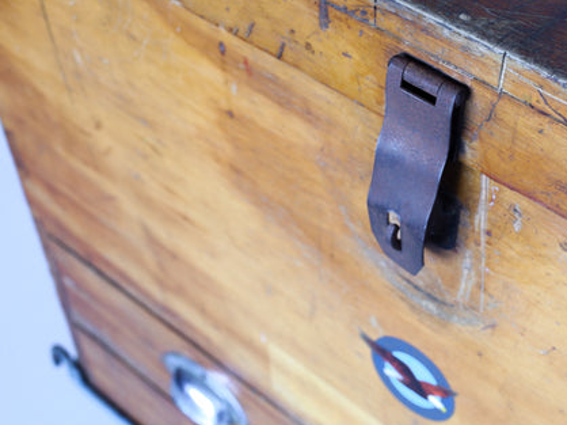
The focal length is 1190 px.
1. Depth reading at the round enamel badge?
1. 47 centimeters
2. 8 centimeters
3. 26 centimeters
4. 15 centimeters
1
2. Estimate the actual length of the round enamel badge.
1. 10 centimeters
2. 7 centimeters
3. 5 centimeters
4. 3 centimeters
3
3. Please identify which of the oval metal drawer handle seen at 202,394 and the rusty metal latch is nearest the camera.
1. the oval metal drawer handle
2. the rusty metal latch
2
